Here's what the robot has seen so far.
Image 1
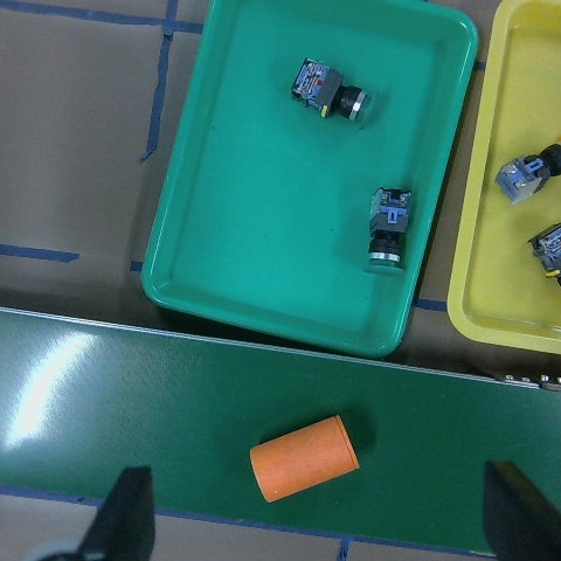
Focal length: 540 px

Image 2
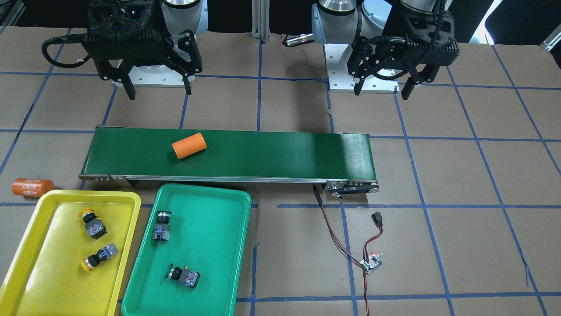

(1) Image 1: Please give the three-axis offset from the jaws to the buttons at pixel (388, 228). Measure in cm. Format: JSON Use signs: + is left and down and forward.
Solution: {"left_cm": -9.1, "down_cm": -7.4, "forward_cm": 34.1}
